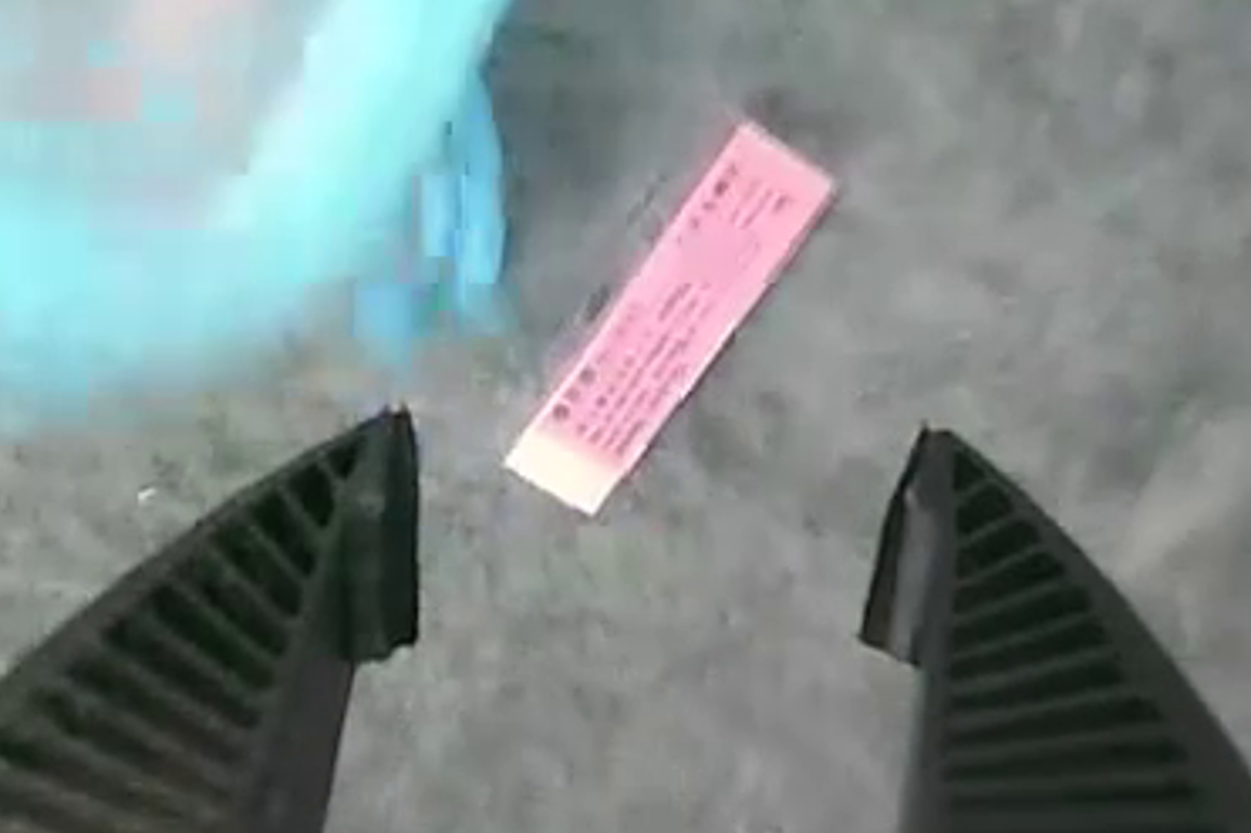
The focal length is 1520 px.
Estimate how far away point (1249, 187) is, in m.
0.221
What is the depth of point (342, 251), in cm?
22.0
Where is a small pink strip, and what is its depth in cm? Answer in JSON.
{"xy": [669, 318], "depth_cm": 21.0}
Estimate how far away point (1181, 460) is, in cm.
23.2
